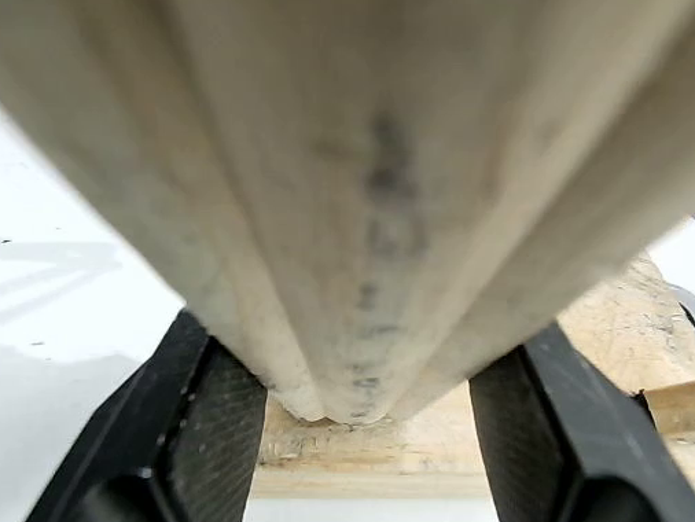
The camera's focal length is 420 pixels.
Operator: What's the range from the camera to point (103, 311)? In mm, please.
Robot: 166 millimetres
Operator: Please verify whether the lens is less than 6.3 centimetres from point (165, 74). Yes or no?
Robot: yes
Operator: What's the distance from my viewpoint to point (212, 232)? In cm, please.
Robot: 4.8 centimetres
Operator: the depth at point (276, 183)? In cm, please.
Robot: 4.1 centimetres
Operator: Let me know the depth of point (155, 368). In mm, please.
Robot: 64 millimetres
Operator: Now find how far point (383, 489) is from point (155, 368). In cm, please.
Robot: 9.3 centimetres
